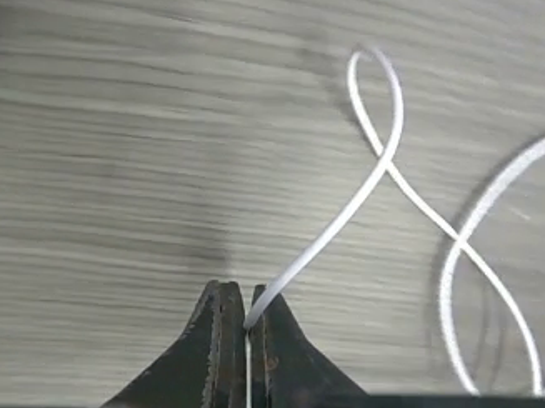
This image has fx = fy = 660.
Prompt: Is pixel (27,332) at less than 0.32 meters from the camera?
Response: yes

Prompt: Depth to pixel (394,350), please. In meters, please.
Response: 0.184 meters

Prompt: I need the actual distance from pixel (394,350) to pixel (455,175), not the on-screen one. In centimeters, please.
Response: 5.2 centimeters

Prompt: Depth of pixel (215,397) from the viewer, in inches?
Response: 3.3 inches

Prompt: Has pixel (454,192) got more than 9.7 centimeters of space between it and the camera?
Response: yes

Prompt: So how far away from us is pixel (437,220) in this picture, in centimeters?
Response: 17.8 centimeters

